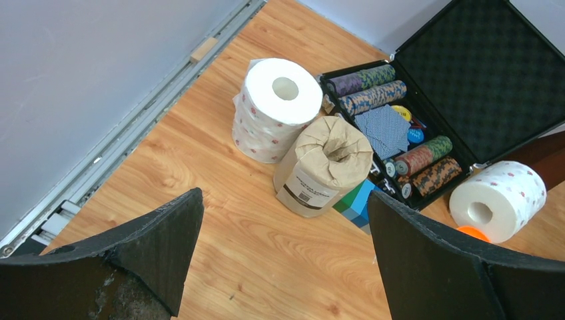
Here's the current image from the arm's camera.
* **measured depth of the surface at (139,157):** 396 millimetres.
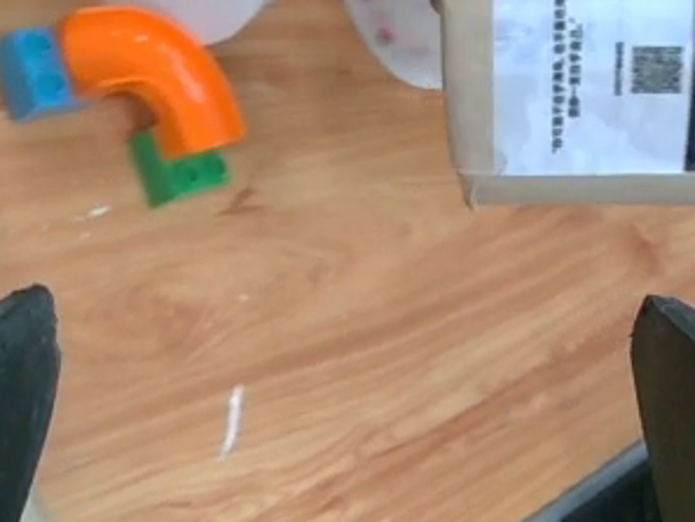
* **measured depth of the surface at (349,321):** 502 millimetres.
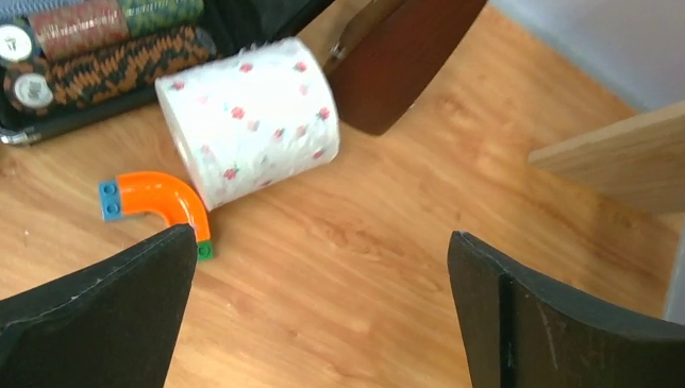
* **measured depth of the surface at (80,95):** 358 millimetres.
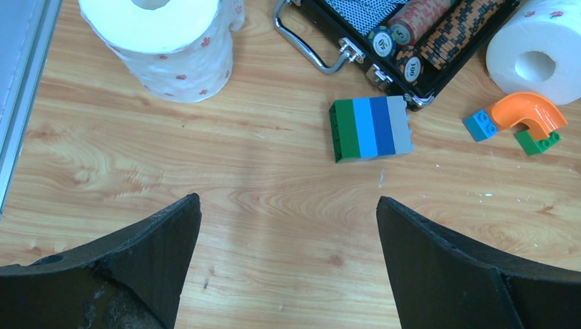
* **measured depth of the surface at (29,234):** 309 millimetres.
